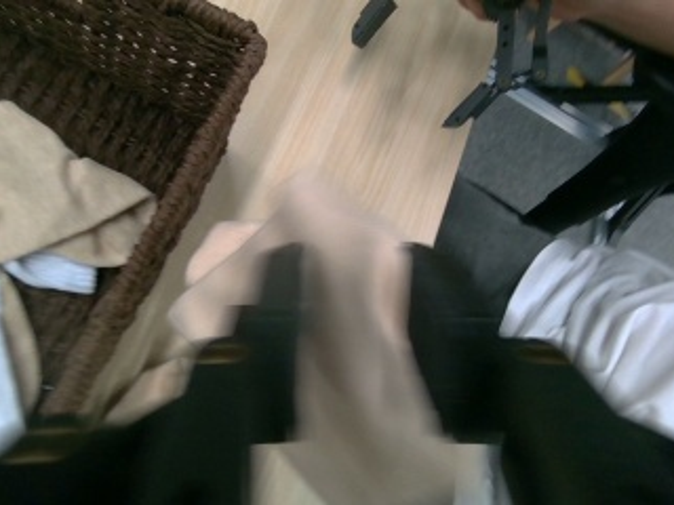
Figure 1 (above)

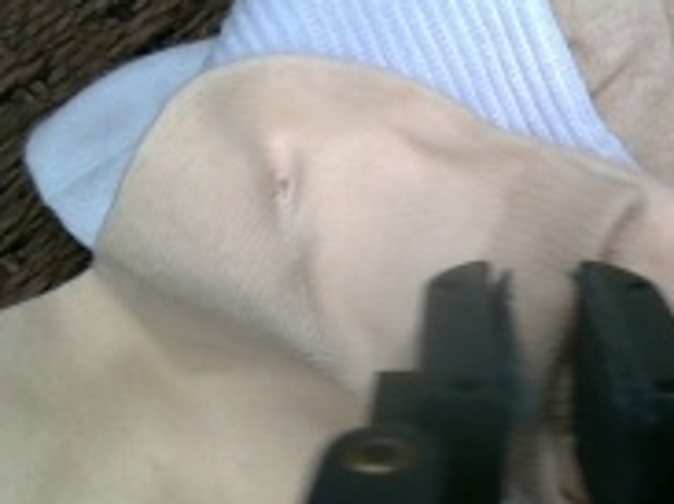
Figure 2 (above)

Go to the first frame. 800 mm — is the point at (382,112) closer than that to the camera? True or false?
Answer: True
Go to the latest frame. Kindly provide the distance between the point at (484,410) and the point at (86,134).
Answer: 113 mm
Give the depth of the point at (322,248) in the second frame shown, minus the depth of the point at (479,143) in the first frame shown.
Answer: -1205 mm
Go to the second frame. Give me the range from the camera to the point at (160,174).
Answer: 126 mm
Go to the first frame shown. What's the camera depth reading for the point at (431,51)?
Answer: 408 mm
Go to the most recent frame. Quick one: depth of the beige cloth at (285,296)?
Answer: 118 mm
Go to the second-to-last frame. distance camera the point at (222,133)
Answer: 207 mm
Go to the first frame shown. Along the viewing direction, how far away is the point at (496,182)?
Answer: 1321 mm
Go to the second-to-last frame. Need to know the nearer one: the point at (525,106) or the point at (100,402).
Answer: The point at (100,402)
